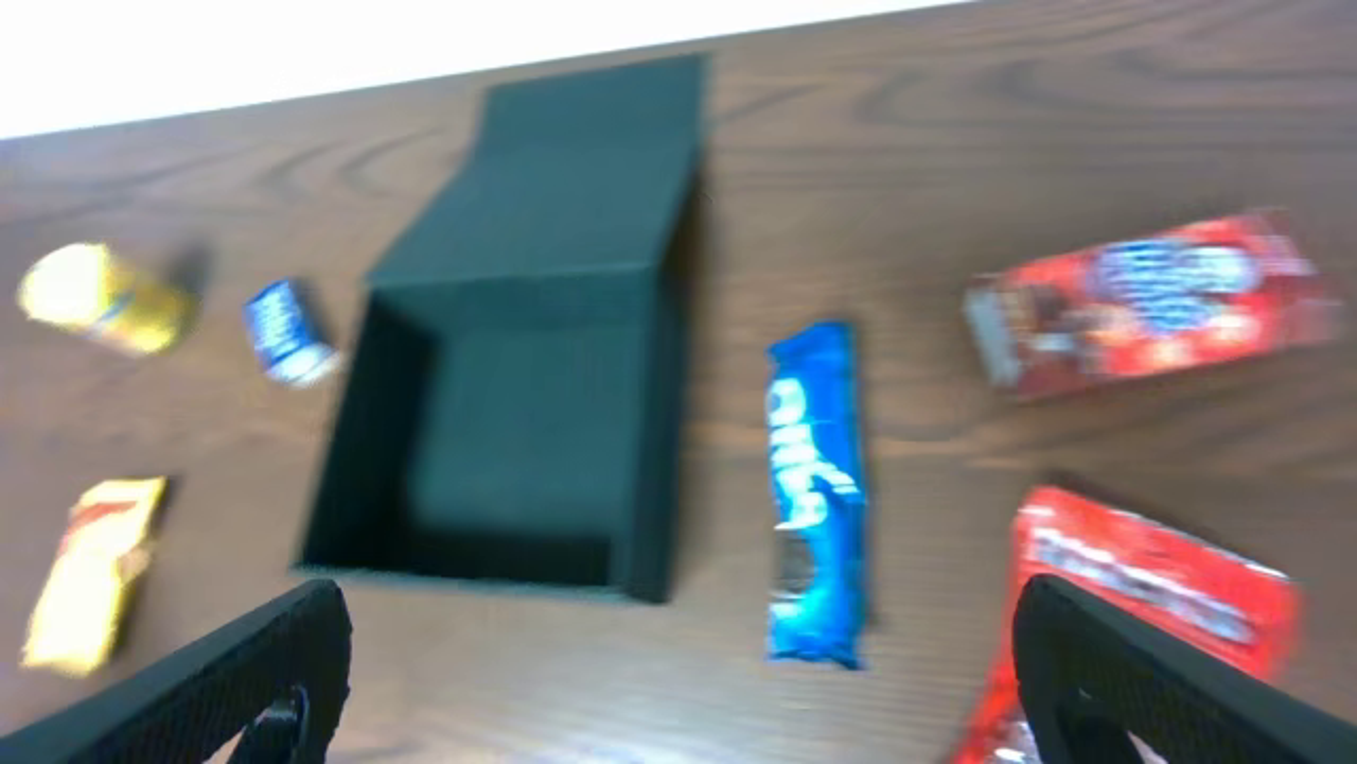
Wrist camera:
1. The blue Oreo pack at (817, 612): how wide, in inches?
1.9
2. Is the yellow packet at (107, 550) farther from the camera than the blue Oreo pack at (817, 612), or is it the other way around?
yellow packet
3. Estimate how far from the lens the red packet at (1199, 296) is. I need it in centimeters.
33.7
